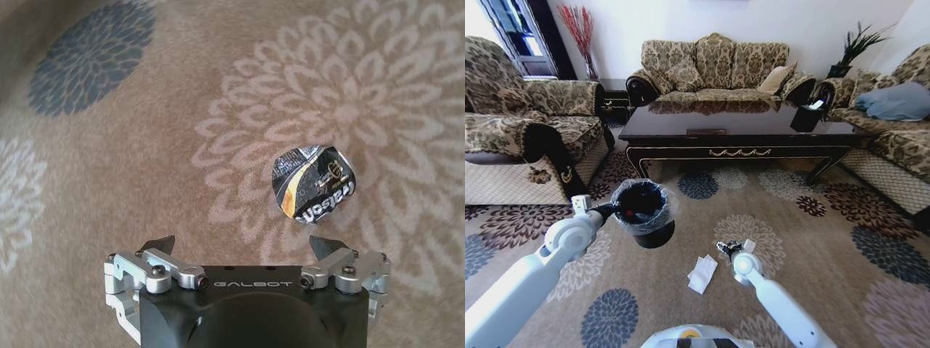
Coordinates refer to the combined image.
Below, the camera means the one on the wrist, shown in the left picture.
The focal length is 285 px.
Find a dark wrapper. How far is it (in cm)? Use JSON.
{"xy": [313, 183], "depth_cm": 32.1}
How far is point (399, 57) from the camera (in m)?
0.390
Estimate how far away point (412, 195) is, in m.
0.312
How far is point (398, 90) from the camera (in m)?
0.371
